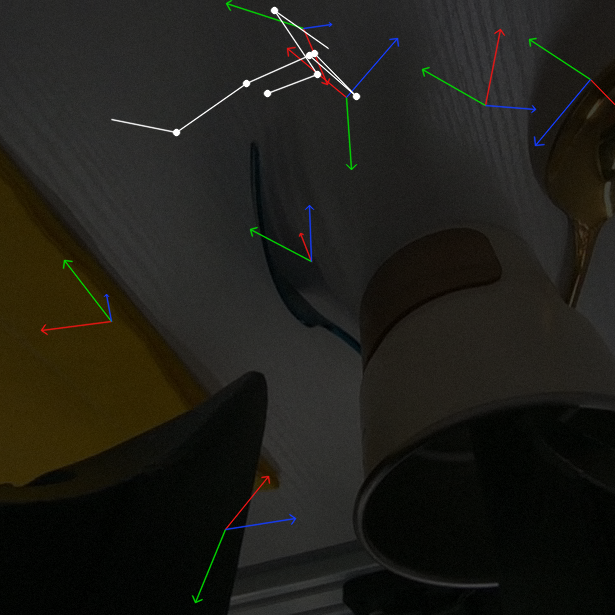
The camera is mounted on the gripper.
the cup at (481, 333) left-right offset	right by 3 cm
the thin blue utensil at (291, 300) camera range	17 cm
